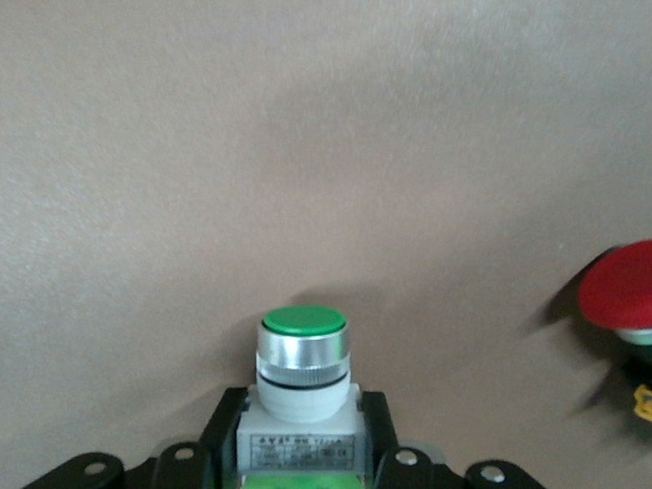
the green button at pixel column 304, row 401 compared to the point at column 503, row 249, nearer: green button at pixel column 304, row 401
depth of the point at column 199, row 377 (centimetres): 16
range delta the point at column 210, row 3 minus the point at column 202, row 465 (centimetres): 3
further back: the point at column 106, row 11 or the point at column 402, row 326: point at column 402, row 326
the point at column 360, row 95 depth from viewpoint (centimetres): 15
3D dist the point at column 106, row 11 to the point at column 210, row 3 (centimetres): 3
